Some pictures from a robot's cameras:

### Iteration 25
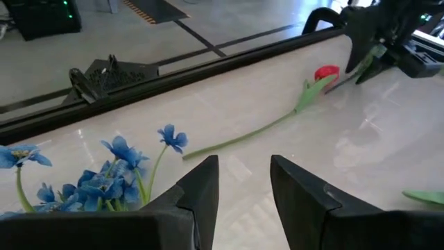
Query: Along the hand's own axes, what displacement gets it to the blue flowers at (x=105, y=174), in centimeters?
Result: 12.5 cm left, then 6.1 cm down, then 8.9 cm forward

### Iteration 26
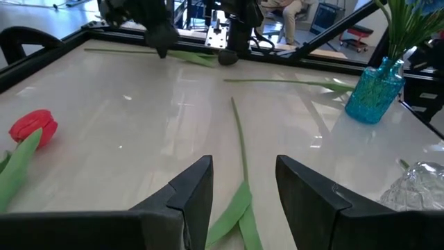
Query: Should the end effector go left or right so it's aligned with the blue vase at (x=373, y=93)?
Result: right

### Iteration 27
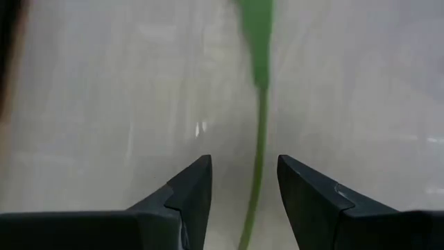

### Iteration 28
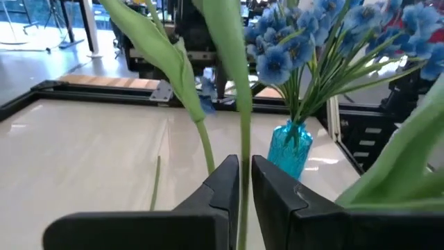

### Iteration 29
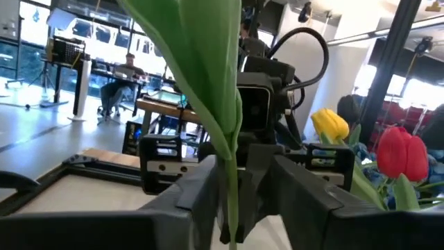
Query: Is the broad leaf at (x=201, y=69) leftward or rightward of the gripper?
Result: left
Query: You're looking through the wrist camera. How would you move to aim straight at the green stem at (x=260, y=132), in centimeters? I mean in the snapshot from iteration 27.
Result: 1.0 cm right, then 1.1 cm up
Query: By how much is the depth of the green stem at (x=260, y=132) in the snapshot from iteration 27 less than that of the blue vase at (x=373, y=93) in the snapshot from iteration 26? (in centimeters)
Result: 24.4 cm
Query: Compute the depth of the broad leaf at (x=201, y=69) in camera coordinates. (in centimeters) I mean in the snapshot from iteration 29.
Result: 8.1 cm
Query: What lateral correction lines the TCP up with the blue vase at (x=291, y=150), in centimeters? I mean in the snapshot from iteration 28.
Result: 9.7 cm right
